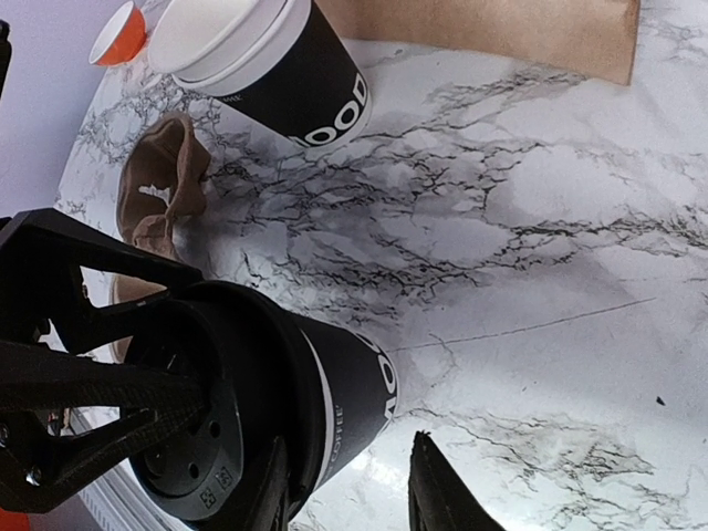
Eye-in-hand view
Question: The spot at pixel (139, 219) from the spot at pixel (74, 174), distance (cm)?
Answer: Straight line: 33.6 cm.

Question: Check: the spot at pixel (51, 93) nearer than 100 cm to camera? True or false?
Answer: True

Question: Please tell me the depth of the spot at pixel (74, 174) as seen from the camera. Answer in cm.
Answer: It's 49.6 cm away.

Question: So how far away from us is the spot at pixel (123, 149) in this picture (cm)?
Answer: That's 41.3 cm.

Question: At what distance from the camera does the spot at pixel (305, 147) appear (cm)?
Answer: The camera is 26.2 cm from the spot at pixel (305, 147).

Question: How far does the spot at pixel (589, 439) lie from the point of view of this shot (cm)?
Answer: Looks like 14.5 cm.

